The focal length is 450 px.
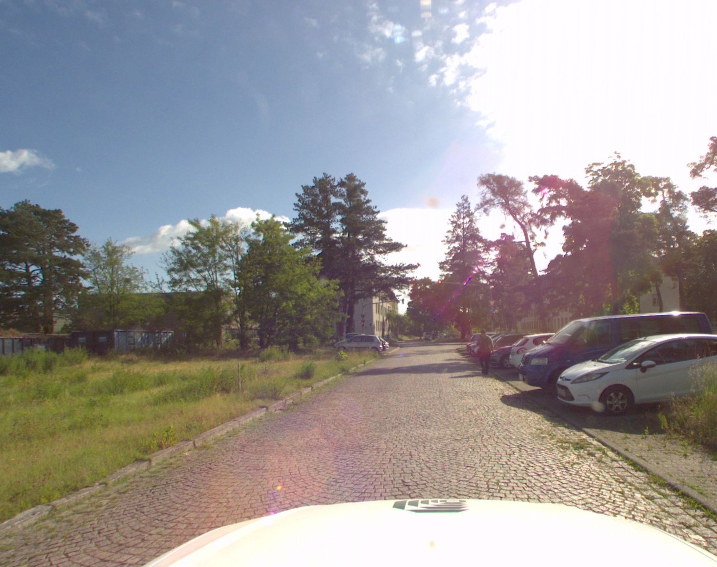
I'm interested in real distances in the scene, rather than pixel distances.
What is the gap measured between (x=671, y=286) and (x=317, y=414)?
76.6 meters

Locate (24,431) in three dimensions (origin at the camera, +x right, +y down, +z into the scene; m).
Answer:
(-5.33, 2.41, 7.99)

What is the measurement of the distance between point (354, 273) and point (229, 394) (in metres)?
47.0

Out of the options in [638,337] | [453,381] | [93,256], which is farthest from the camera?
[93,256]

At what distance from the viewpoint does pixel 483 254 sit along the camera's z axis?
72187 mm

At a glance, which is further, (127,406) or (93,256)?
(93,256)

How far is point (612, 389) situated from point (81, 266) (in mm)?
66275

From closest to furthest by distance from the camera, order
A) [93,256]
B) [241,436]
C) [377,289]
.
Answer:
[241,436], [377,289], [93,256]

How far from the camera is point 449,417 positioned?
782 cm

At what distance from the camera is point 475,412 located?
8328 millimetres

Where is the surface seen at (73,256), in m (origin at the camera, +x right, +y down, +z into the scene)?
(-37.53, -3.12, 67.49)

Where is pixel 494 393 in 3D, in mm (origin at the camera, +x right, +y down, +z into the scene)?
(3589, 2823, 11149)

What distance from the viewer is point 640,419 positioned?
6.98 m

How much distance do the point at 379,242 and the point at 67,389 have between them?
4488cm

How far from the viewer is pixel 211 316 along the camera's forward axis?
33.2m

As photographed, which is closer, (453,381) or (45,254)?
(453,381)

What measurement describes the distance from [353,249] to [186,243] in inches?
822

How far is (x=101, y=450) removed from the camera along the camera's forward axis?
19.8 ft

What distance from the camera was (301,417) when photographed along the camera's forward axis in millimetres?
8866

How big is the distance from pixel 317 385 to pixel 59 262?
6009 cm

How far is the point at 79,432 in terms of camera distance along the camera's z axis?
25.6 feet

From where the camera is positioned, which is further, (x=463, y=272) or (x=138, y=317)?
(x=463, y=272)

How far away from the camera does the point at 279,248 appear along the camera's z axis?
35.8 meters
